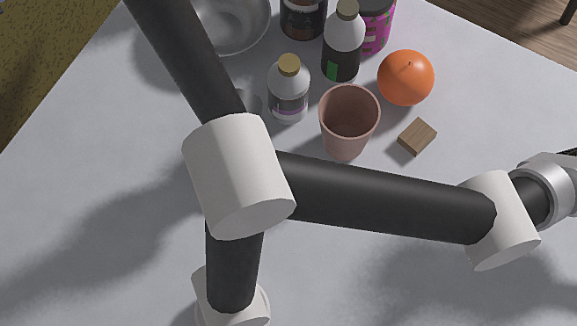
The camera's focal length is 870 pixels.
In this photo, of point (x=397, y=8) and point (x=366, y=195), the more distant one is point (x=397, y=8).
The bottle @ (x=342, y=43) appears at a camera distance of 1.18 meters.
The z-distance from the camera to the block @ (x=416, y=136) is 1.24 meters.
The image puts point (x=421, y=120) at a depth of 1.25 meters.
The distance from the camera to the bowl @ (x=230, y=10) is 1.34 meters.
Along the camera's viewing axis, the cup @ (x=347, y=119) is 1.25 meters out.
From where the picture was taken, point (x=230, y=109) is about 1.04 meters away.
